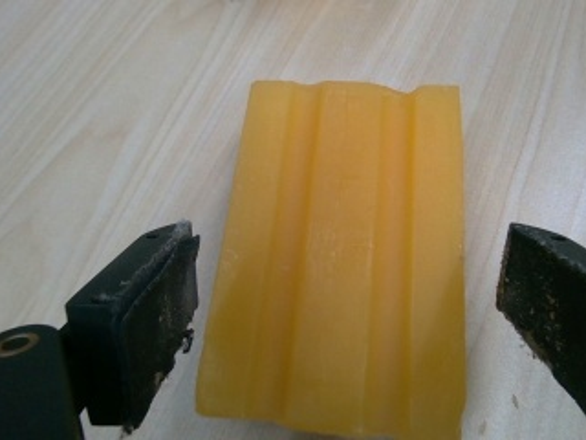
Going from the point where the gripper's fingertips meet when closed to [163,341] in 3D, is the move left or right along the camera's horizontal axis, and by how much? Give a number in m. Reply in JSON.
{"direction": "left", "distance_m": 0.041}

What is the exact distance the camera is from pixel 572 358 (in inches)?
2.82

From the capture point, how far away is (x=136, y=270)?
0.07 m

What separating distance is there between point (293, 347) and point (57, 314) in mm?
99

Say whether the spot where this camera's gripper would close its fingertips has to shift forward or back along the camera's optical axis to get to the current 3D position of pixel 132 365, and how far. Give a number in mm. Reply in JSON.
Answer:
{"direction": "back", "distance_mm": 45}

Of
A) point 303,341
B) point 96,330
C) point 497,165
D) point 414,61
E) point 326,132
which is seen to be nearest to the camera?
point 96,330

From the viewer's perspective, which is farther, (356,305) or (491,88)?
(491,88)

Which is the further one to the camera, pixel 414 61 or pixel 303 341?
pixel 414 61

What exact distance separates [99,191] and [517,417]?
0.17m

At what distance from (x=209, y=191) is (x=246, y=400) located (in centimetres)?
8.4

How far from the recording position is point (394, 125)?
12.6cm

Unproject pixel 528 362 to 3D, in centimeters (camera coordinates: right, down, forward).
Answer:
(7.7, 4.6, 12.5)

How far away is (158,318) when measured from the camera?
77mm

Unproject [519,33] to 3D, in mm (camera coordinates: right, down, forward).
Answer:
(99, -81, 167)

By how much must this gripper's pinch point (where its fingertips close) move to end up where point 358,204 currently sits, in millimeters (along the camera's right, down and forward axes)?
(4, -12, 4)

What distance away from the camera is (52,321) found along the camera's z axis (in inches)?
5.96

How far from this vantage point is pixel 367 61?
172mm

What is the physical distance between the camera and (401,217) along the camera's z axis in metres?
0.11

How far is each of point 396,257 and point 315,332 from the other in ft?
0.10

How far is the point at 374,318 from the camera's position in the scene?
10.6cm

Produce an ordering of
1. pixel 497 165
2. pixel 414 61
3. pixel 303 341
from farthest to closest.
pixel 414 61, pixel 497 165, pixel 303 341

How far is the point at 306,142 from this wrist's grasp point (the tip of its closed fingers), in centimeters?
3.7

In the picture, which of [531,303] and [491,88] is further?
[491,88]

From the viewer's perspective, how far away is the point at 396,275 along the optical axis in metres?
0.11

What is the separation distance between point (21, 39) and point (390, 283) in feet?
0.71

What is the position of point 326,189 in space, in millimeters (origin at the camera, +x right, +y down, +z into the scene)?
(10, -9, 120)

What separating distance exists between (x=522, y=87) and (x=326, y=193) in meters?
0.10
